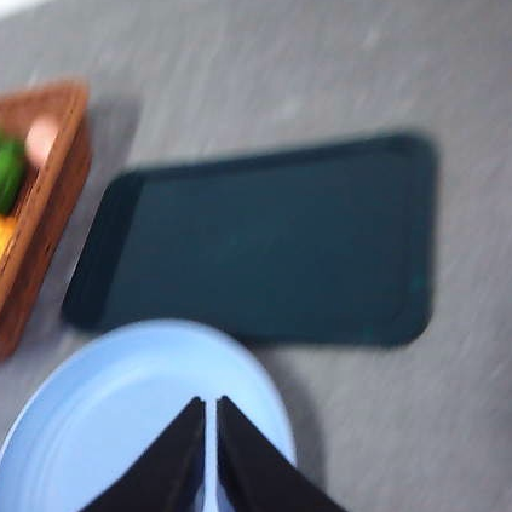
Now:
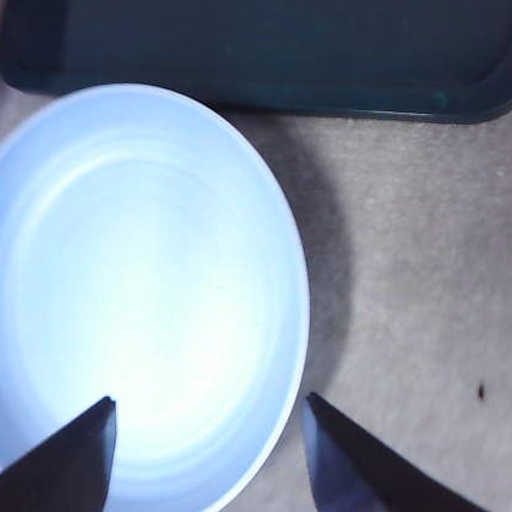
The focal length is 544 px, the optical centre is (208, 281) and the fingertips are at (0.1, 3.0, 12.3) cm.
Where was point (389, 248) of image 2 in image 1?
[347, 432]
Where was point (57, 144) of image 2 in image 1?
[104, 362]
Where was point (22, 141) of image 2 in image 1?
[81, 360]
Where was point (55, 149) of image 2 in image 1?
[101, 366]
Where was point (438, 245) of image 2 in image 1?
[381, 426]
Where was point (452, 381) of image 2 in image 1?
out of view
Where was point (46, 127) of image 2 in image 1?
[99, 351]
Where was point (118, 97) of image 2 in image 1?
[154, 329]
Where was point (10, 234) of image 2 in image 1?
[51, 434]
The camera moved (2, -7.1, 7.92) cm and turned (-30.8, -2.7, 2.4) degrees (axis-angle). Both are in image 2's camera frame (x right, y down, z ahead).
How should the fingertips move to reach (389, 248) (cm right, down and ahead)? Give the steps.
Same point in image 1: (347, 432)
Lens distortion: small
Corrected for the turn = (347, 432) rotated by (30.8, 2.7, -2.4) degrees = (375, 126)
Disparity in y = 126 − 248 = -122 px
Pixels from centre = 126 − 281 = -155 px
Depth = (focal length × move down − pixels from centre × move ahead) / disparity = (544 × (-7.1) − (-155) × 7.92) / (-122) = (-3862.4 − (-1227.6)) / (-122) = -2634.8 / (-122) = 21.6 cm
Right of the camera = (x − centre x) × depth / focal length = (389 − 208) × 21.6 / 544 = 7.2 cm
Down from the camera = (y − centre y) × depth / focal length = (248 − 281) × 21.6 / 544 = -1.3 cm
From the fingertips = (right, down, depth) − fingertips = (7.2, -1.3, 21.6) − (0.1, 3.0, 12.3) = (7.1, -4.3, 9.3) cm
Between the fingers? no
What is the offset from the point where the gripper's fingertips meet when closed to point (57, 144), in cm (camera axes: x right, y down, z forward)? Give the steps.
Same point in image 1: (104, 362)
Lens distortion: small
Corrected for the turn = (104, 362) rotated by (30.8, 2.7, -2.4) degrees = (122, 62)
Disparity in y = 62 − 144 = -82 px
Pixels from centre = 62 − 281 = -219 px
Depth = (focal length × move down − pixels from centre × move ahead) / disparity = (544 × (-7.1) − (-219) × 7.92) / (-82) = (-3862.4 − (-1734.48)) / (-82) = -2127.92 / (-82) = 26.0 cm
Right of the camera = (x − centre x) × depth / focal length = (57 − 208) × 26.0 / 544 = -7.2 cm
Down from the camera = (y − centre y) × depth / focal length = (144 − 281) × 26.0 / 544 = -6.5 cm
From the fingertips = (right, down, depth) − fingertips = (-7.2, -6.5, 26.0) − (0.1, 3.0, 12.3) = (-7.3, -9.5, 13.7) cm
Between the fingers? no
